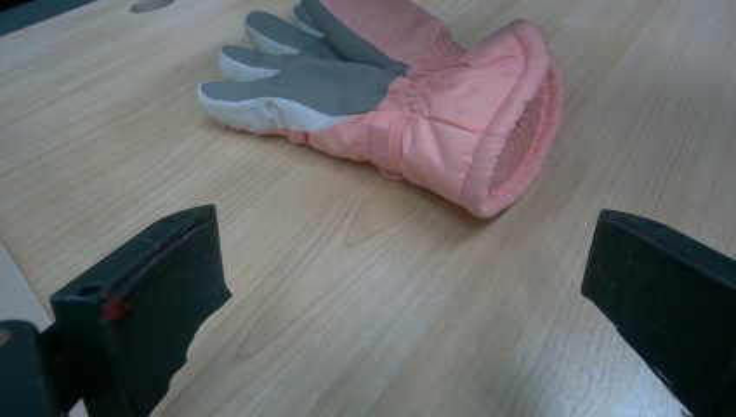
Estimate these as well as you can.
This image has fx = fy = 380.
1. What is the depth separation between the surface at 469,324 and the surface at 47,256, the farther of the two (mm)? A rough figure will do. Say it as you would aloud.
forty-two millimetres
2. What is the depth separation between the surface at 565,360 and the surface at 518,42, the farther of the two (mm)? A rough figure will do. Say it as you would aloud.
forty millimetres
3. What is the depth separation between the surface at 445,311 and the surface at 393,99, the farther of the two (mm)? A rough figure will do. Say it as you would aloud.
thirty-eight millimetres
